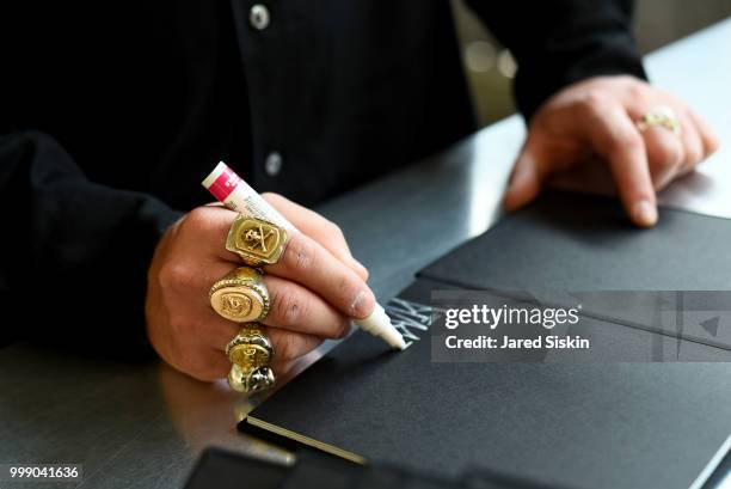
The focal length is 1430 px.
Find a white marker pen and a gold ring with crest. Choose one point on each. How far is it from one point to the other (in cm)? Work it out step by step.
White marker pen: at (265, 212), depth: about 63.6 cm
Gold ring with crest: at (256, 240), depth: about 62.9 cm
Gap across the image: about 1.3 cm
Depth gap = 63.6 - 62.9 = 0.7 cm
Straight-line distance = sqrt(gap across the image^2 + depth gap^2) = sqrt(1.3^2 + 0.7^2) = 1.5 cm
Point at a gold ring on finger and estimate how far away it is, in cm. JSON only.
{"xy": [240, 295], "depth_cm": 62.8}
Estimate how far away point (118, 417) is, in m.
0.65
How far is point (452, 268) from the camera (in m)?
0.74
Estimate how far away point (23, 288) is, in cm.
72.0
